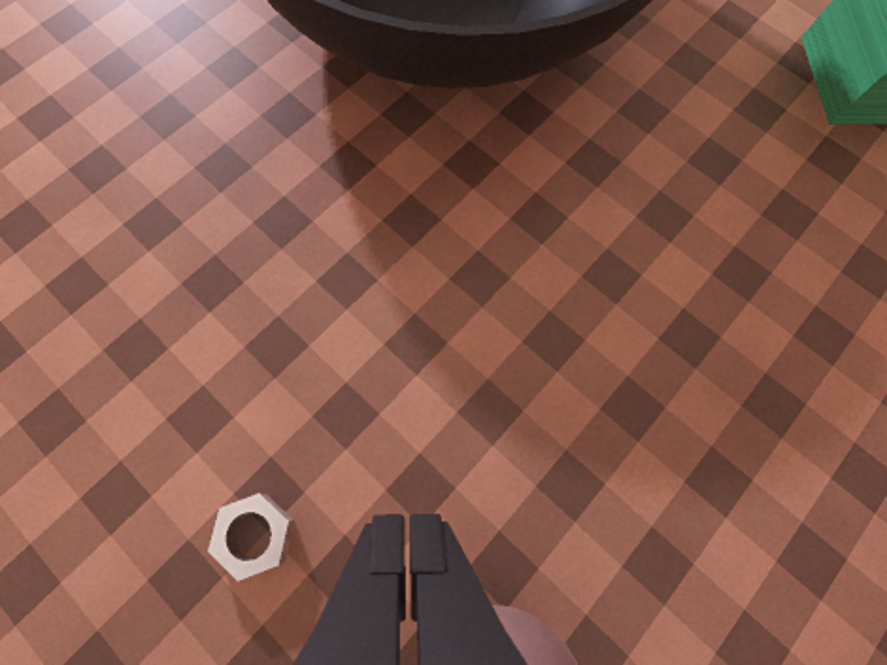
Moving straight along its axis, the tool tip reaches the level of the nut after 4.6 cm.
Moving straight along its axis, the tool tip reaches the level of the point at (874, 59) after 11.4 cm.
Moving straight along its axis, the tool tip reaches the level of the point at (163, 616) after 4.1 cm.
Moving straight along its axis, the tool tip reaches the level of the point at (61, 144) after 12.3 cm.
